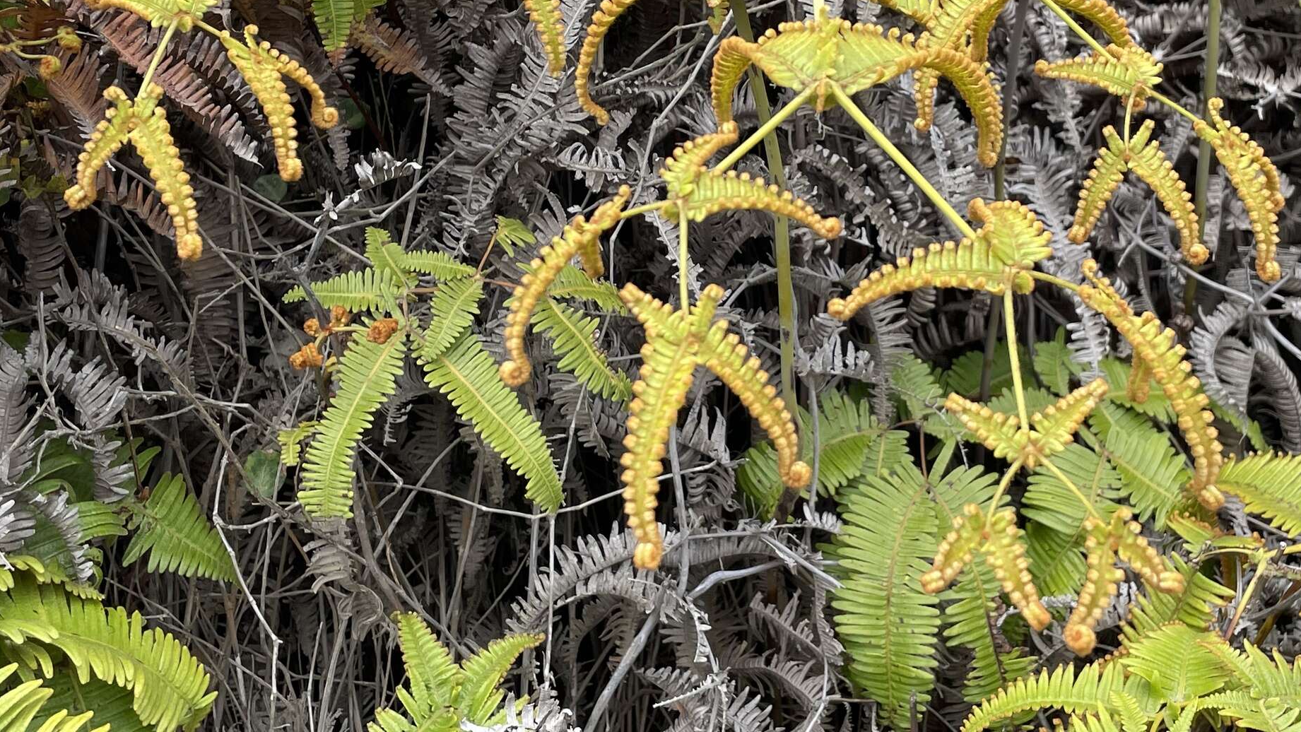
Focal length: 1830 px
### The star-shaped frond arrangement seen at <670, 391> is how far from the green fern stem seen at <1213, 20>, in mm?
The distance is about 484 mm.

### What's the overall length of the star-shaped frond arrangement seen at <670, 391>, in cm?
around 12.9 cm

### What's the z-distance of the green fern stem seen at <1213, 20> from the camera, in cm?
It's roughly 112.4 cm from the lens.

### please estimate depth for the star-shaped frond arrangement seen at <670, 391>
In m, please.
The depth is 0.825 m.

